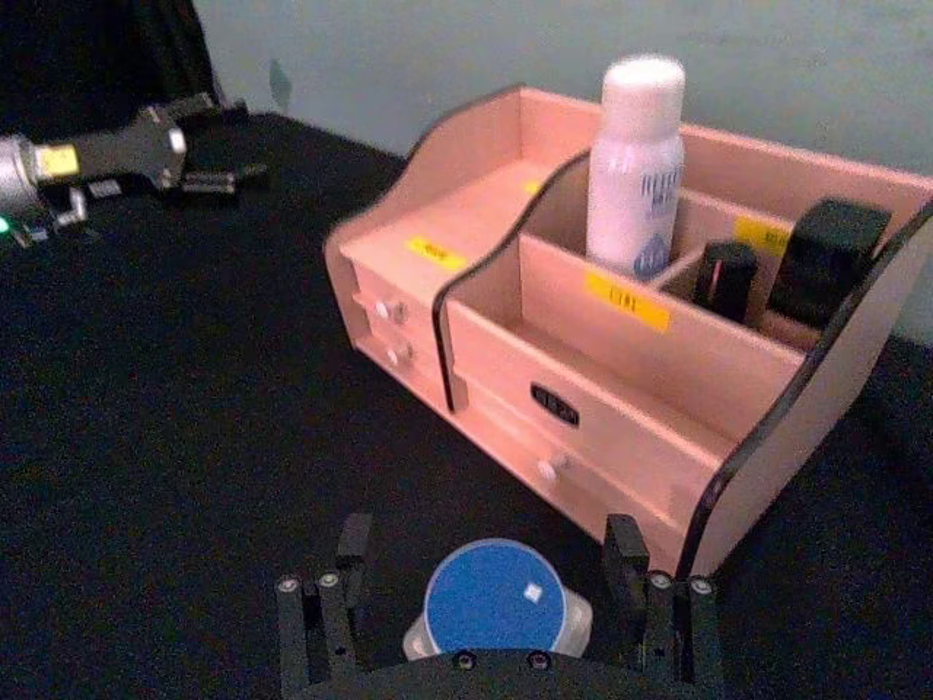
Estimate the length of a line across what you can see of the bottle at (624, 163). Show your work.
Real span ≈ 4.2 cm
Edges: (591, 158), (680, 172)
Span in pixels = √((680 − 591)² + (172 − 158)²) = 90 px
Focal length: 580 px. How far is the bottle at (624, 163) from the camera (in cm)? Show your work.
Depth = focal length × real span ÷ span in pixels = 580 × 4.2 ÷ 90 = 27.1 cm
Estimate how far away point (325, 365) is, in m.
0.42
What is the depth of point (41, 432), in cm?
38.8
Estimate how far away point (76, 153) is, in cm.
39.8
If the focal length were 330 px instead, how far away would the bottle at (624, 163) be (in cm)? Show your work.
Depth = focal length × real span ÷ span in pixels = 330 × 4.2 ÷ 90 = 15.4 cm
